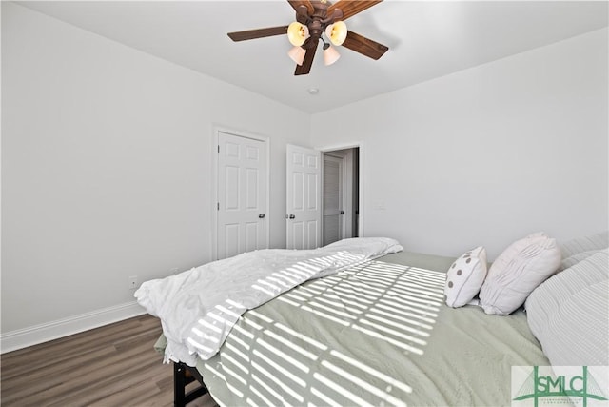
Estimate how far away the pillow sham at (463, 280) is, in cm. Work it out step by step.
Endpoints: (481, 246), (451, 307)
Real span ≈ 32.4 cm
Span in the image = √((481 - 451)² + (307 - 246)²) = 68 px
Focal length ≈ 260 px
Depth = focal length × real span / span in the image = 260 × 32.4 / 68 = 123.9 cm
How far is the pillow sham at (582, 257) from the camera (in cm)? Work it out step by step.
Endpoints: (558, 271), (604, 248)
Real span ≈ 25.0 cm
Span in the image = √((604 - 558)² + (271 - 248)²) = 51 px
Depth = focal length × real span / span in the image = 260 × 25.0 / 51 = 127.5 cm
